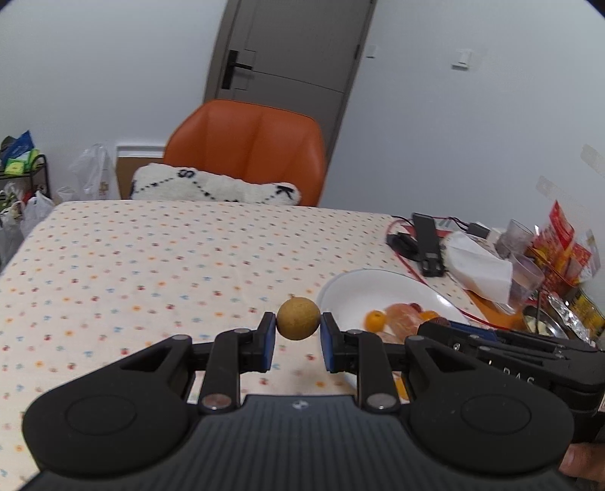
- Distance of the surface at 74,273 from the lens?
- 259 mm
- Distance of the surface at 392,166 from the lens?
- 1312 mm
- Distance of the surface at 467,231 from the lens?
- 669 mm
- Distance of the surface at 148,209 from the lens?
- 418 mm
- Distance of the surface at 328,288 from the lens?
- 300 mm
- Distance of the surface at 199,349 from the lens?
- 99 mm
